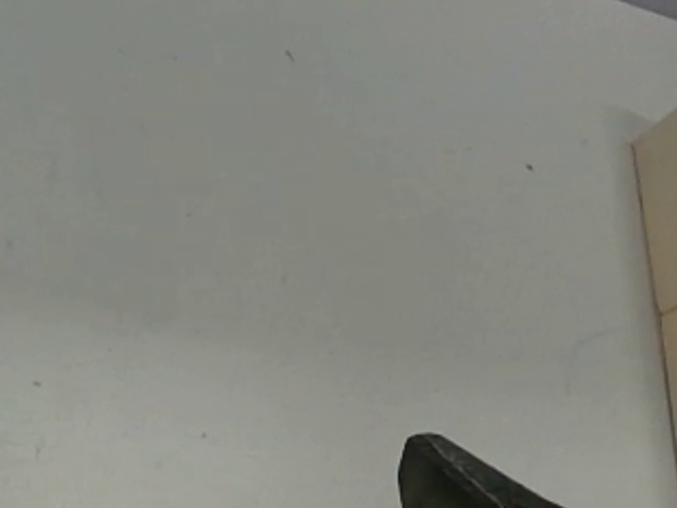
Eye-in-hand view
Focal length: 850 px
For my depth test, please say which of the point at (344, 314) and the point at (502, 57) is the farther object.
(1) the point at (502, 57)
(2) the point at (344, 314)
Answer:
(1) the point at (502, 57)
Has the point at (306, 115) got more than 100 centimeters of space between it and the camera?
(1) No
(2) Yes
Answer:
(1) No
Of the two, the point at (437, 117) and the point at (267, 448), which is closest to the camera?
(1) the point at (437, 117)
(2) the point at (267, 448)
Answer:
(2) the point at (267, 448)
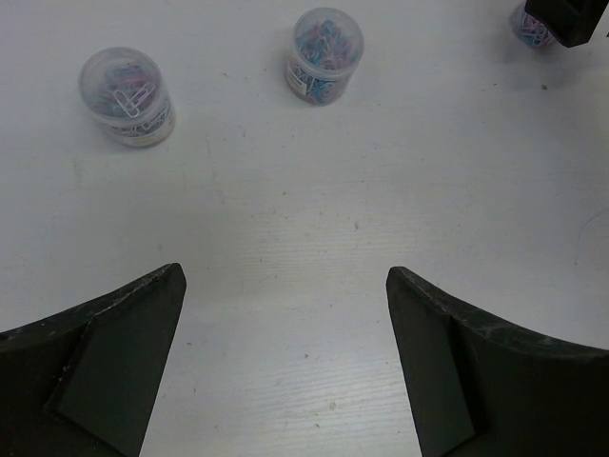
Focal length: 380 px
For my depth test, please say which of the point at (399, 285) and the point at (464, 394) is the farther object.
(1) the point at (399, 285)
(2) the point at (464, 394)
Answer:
(1) the point at (399, 285)
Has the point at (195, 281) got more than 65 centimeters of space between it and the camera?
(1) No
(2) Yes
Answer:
(1) No
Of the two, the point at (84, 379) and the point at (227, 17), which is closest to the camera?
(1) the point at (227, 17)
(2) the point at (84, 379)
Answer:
(2) the point at (84, 379)
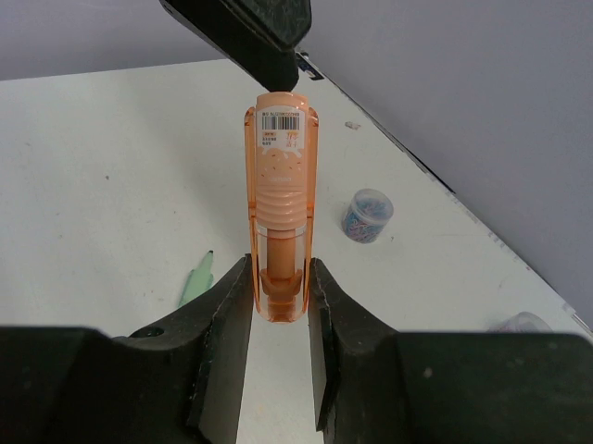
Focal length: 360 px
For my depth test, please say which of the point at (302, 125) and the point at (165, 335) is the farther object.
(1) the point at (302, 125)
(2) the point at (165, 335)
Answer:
(1) the point at (302, 125)
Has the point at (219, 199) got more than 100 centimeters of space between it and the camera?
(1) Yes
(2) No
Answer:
(2) No
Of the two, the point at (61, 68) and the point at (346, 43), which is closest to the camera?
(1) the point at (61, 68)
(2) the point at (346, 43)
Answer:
(1) the point at (61, 68)
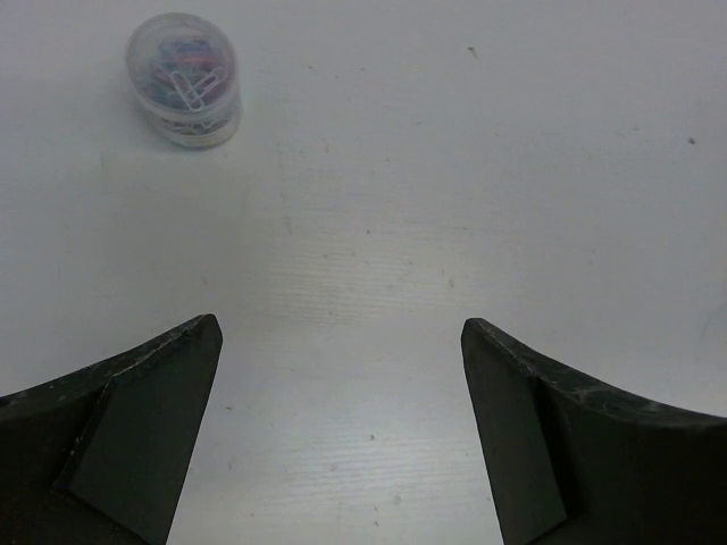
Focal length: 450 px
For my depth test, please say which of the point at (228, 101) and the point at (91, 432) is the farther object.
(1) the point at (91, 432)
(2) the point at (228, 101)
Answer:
(2) the point at (228, 101)
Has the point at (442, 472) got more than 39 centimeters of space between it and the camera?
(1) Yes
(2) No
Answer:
(2) No
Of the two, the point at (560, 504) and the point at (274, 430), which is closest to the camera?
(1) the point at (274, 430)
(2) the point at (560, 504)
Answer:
(2) the point at (560, 504)
